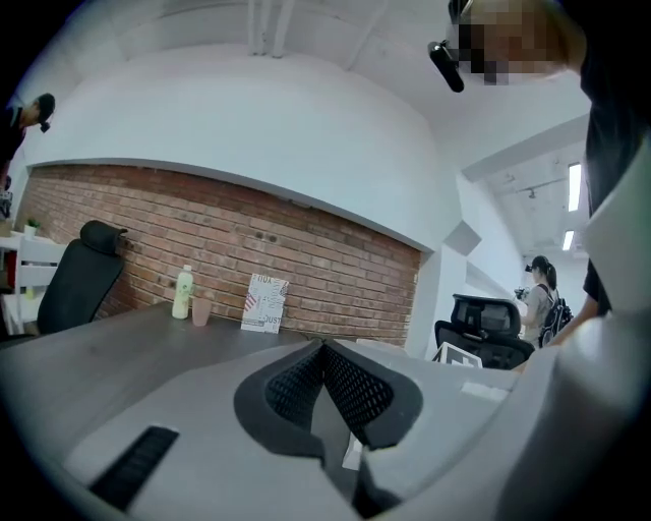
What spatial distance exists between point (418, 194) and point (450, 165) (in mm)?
447

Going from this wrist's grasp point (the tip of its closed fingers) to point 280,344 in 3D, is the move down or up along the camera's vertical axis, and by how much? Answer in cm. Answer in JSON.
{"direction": "down", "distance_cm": 29.1}

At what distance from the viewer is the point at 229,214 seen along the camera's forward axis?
28.26 inches

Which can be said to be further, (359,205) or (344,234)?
(344,234)

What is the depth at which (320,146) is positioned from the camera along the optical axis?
75.4cm

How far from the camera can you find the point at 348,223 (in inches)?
36.74

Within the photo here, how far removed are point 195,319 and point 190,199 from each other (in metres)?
0.628

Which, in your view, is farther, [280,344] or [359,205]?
[359,205]

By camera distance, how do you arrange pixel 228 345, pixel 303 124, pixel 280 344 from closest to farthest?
pixel 228 345
pixel 280 344
pixel 303 124

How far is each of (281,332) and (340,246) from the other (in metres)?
0.572

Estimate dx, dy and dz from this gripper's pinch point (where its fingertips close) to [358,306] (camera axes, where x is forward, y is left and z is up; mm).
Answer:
(809, -194, -228)

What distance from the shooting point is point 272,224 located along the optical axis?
787 mm

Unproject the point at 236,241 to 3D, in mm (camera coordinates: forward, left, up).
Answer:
(724, 460, 102)

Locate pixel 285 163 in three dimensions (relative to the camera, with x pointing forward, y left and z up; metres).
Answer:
(0.684, 0.204, 0.494)

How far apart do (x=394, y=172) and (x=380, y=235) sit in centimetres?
45.2

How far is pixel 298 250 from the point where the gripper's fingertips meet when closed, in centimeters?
74.0

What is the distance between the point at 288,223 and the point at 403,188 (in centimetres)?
79.7

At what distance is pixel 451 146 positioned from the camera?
1011mm

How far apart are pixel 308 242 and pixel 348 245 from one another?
9.62 inches

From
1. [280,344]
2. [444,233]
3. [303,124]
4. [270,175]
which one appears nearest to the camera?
[280,344]

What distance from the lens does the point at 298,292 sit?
811mm

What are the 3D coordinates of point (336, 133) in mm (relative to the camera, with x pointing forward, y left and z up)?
(793, -64, 793)

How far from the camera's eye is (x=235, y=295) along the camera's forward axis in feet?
2.314

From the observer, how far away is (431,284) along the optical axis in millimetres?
971

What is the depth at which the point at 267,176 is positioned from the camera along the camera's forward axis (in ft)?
2.147

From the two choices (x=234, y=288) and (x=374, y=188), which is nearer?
(x=234, y=288)

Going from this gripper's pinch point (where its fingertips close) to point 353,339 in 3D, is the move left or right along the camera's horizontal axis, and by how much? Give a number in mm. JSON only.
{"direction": "right", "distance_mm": 156}
